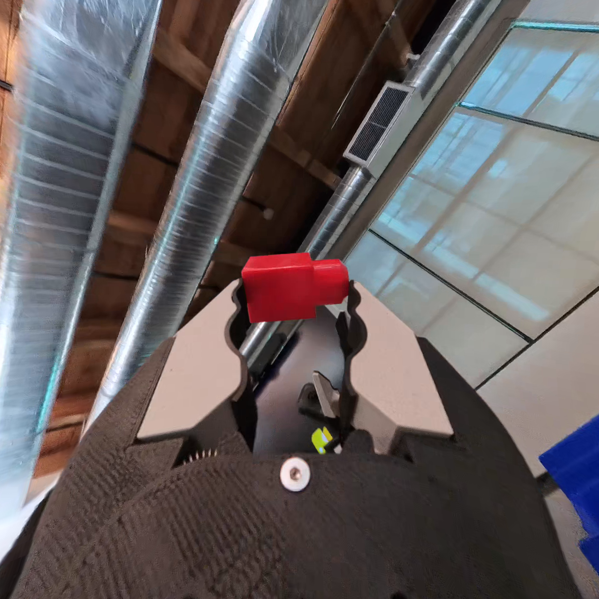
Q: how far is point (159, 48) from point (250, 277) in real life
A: around 213.2 cm
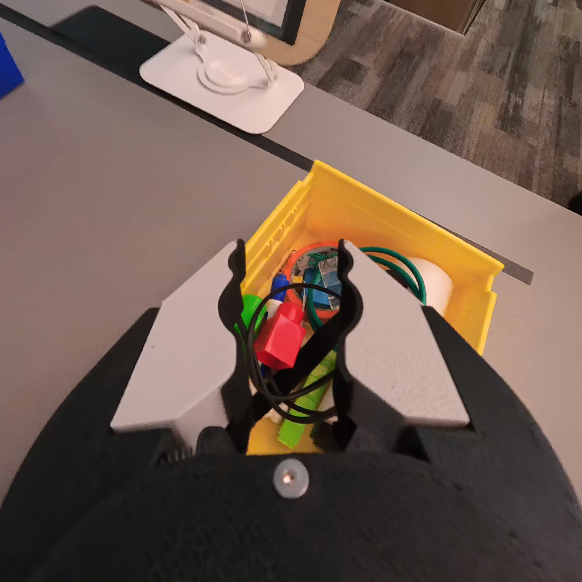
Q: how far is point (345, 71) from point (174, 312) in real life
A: around 205.4 cm
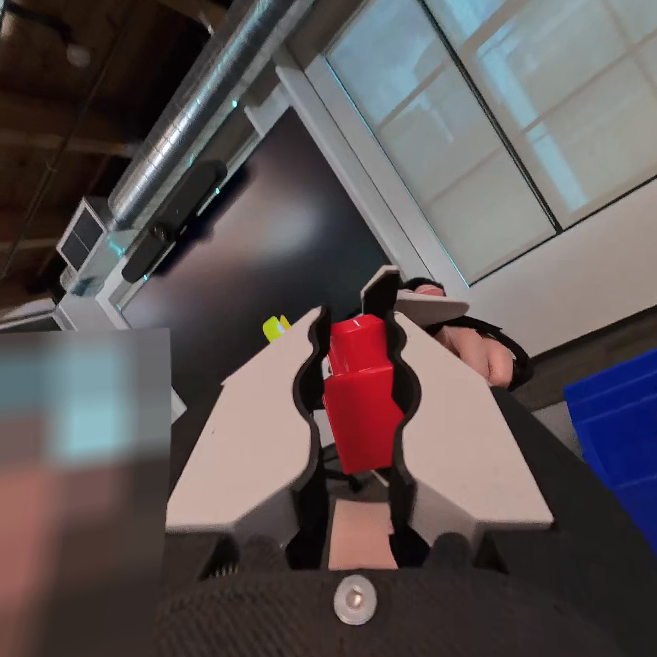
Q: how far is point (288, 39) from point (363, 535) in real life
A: around 336.6 cm
